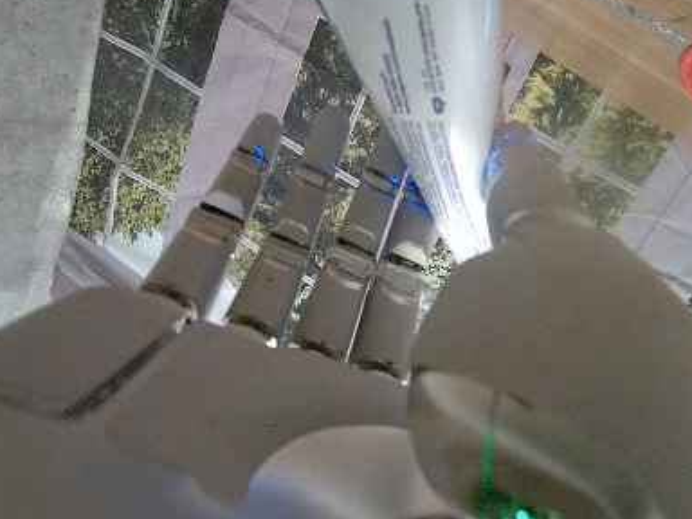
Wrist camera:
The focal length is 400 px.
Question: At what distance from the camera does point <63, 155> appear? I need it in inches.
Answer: Approximately 33.7 in.

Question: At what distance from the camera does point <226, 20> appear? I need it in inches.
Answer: Approximately 27.2 in.

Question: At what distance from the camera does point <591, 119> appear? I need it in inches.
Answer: Approximately 22.8 in.

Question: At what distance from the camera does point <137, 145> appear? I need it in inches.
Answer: Approximately 31.6 in.

